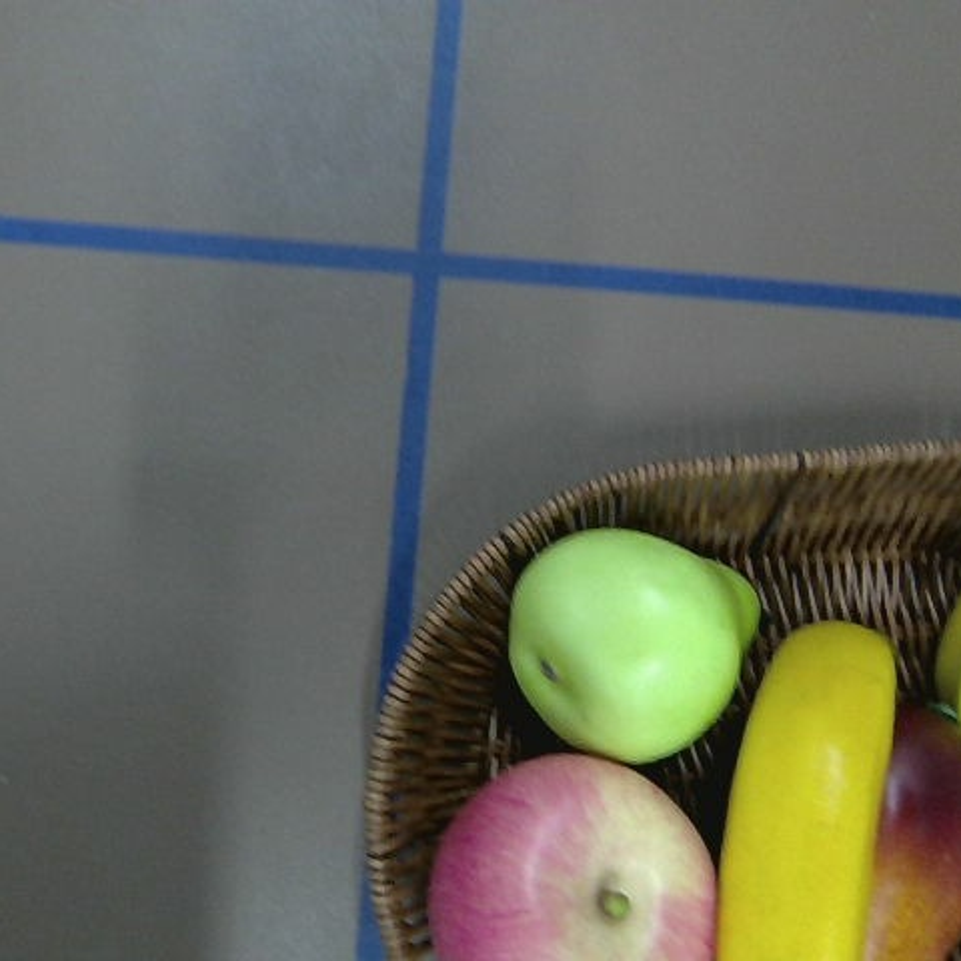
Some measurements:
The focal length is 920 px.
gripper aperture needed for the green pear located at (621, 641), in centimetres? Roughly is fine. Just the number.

7

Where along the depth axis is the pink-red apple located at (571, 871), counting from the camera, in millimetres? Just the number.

255

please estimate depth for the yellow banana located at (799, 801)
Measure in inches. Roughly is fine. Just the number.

10

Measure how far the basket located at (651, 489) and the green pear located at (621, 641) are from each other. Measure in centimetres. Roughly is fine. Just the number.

6

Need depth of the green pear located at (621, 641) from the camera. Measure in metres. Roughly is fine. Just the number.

0.27

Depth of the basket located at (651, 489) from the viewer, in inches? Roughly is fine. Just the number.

12

